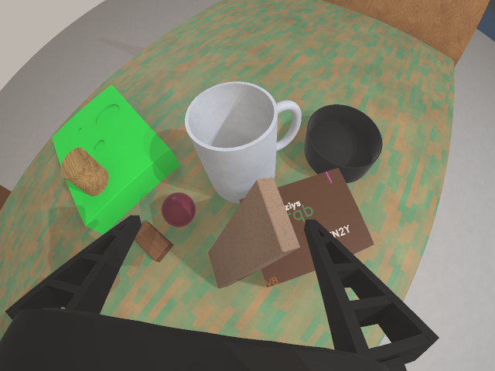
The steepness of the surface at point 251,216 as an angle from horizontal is 66°.
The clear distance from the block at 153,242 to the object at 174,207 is 0.016 m.
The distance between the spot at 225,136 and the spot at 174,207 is 0.102 m.
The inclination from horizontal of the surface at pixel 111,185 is 1°.
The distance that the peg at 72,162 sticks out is 0.051 m.
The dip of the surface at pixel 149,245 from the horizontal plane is 0°.
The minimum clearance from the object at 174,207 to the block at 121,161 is 0.040 m.
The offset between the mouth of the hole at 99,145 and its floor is 0.003 m.
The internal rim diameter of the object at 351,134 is 0.093 m.
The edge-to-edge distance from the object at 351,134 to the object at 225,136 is 0.013 m.
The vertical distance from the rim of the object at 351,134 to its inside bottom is 0.032 m.
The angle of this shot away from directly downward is 25°.
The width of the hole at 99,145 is 0.019 m.
